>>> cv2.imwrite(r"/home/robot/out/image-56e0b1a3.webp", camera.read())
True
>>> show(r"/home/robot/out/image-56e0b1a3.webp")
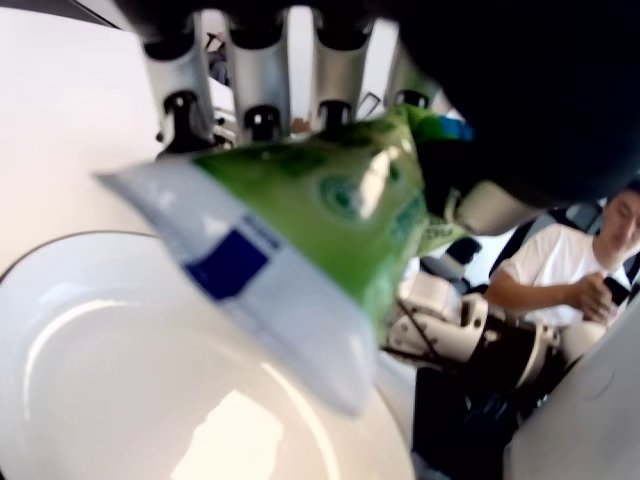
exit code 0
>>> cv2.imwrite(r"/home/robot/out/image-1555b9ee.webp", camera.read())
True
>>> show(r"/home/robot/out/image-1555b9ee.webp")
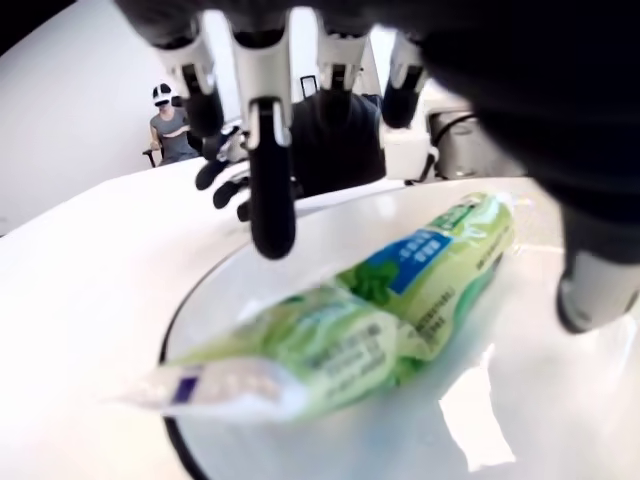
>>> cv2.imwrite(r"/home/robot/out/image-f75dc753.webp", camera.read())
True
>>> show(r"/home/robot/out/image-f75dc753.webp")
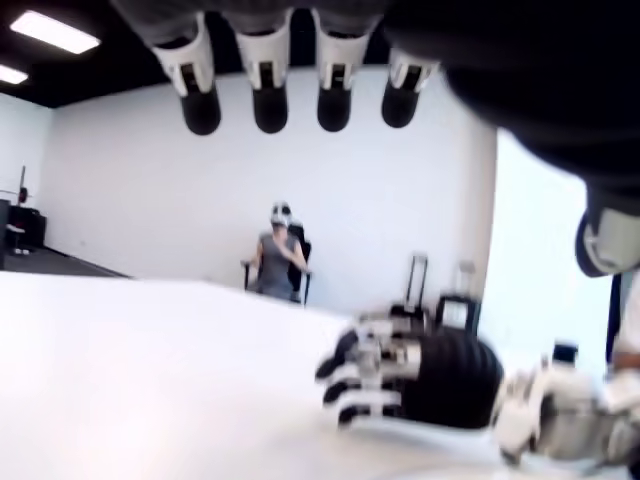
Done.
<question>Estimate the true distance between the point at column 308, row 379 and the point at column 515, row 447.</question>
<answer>I'd say 8.1 inches.</answer>
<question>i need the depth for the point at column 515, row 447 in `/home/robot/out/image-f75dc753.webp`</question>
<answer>The camera is 6.6 inches from the point at column 515, row 447 in `/home/robot/out/image-f75dc753.webp`.</answer>
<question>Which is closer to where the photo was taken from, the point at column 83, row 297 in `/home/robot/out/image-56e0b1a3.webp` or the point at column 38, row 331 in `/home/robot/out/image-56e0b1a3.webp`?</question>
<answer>That would be the point at column 38, row 331 in `/home/robot/out/image-56e0b1a3.webp`.</answer>
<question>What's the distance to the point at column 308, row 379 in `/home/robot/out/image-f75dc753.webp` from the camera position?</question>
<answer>13.5 inches.</answer>
